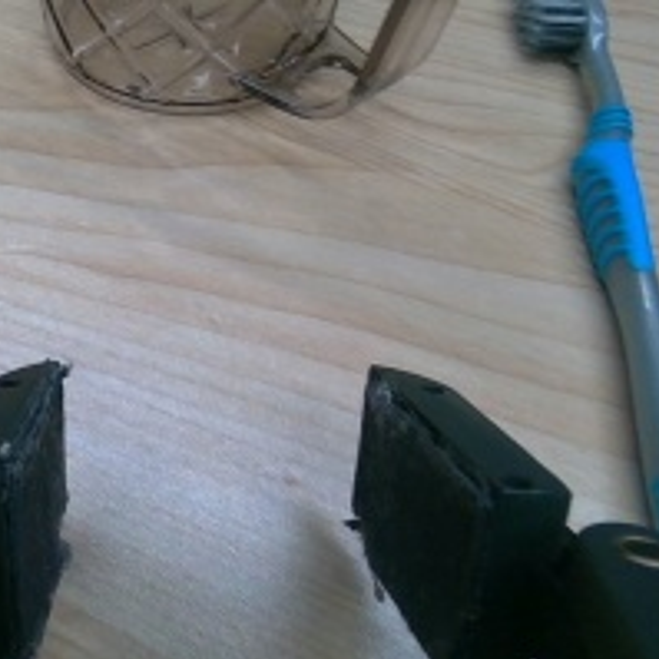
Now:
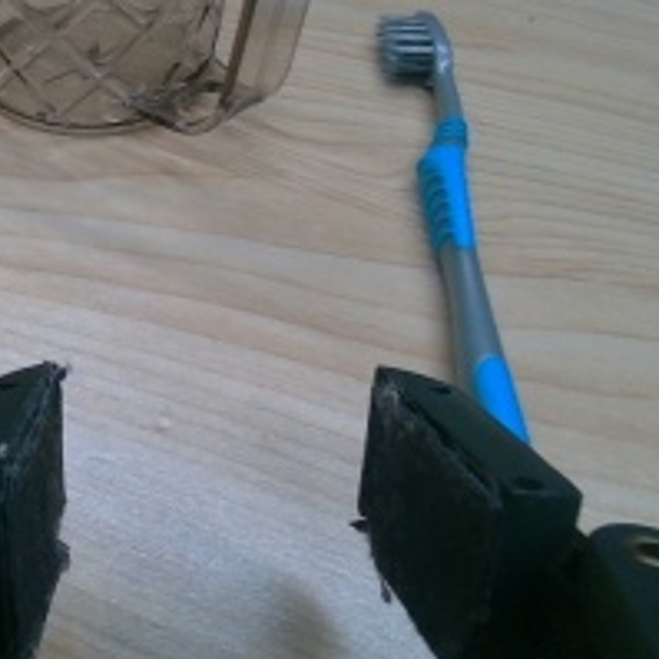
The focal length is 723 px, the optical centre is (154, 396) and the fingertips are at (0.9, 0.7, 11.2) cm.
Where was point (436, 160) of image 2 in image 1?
[600, 158]
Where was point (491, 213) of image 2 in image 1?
[656, 221]
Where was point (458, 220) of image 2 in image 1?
[633, 234]
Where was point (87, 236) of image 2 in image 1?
[191, 238]
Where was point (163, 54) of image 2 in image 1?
[282, 21]
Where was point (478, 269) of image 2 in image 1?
out of view
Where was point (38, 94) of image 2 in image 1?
[130, 64]
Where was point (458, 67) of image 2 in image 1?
[611, 41]
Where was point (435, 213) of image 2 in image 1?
[601, 223]
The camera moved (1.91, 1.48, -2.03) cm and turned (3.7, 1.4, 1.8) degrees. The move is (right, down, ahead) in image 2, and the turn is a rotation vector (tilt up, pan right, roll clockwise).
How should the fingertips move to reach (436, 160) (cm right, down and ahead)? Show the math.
Same point in image 1: (600, 158)
Lens distortion: small
With the camera's turn undone = (600, 158) rotated by (-3.7, -1.4, -1.8) degrees = (561, 199)
Shift in x = 561 - 436 = 125 px
Pixels from centre = 561 - 154 = 407 px
Depth = (focal length * move right - pixels from centre * move ahead) / shift = (723 * 1.91 - 407 * (-2.03)) / 125 = (1380.93 - (-826.21)) / 125 = 2207.14 / 125 = 17.7 cm
Right of the camera = (x - centre x) * depth / focal length = (436 - 154) * 17.7 / 723 = 6.9 cm
Down from the camera = (y - centre y) * depth / focal length = (160 - 396) * 17.7 / 723 = -5.8 cm
From the fingertips = (right, down, depth) - fingertips = (6.9, -5.8, 17.7) - (0.9, 0.7, 11.2) = (6.0, -6.5, 6.5) cm
If I closed now, would that point be between the fingertips? no
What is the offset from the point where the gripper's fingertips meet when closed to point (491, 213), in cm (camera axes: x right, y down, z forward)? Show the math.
Same point in image 1: (656, 221)
Lens distortion: small
With the camera's turn undone = (656, 221) rotated by (-3.7, -1.4, -1.8) degrees = (619, 257)
Shift in x = 619 - 491 = 128 px
Pixels from centre = 619 - 154 = 465 px
Depth = (focal length * move right - pixels from centre * move ahead) / shift = (723 * 1.91 - 465 * (-2.03)) / 128 = (1380.93 - (-943.95)) / 128 = 2324.88 / 128 = 18.2 cm
Right of the camera = (x - centre x) * depth / focal length = (491 - 154) * 18.2 / 723 = 8.5 cm
Down from the camera = (y - centre y) * depth / focal length = (213 - 396) * 18.2 / 723 = -4.6 cm
From the fingertips = (right, down, depth) - fingertips = (8.5, -4.6, 18.2) - (0.9, 0.7, 11.2) = (7.6, -5.3, 7.0) cm
If I closed now, would that point be between the fingertips? no
